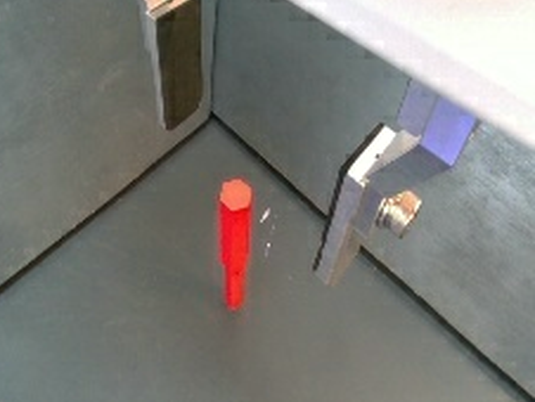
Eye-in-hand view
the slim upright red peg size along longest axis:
4.0 in
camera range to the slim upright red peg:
10.2 in
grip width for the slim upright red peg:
0.9 in
